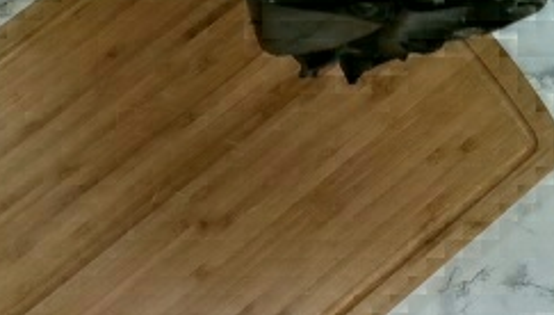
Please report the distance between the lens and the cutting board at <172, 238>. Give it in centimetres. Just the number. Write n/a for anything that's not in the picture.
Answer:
42.3
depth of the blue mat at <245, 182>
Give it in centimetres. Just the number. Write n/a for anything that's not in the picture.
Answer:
n/a
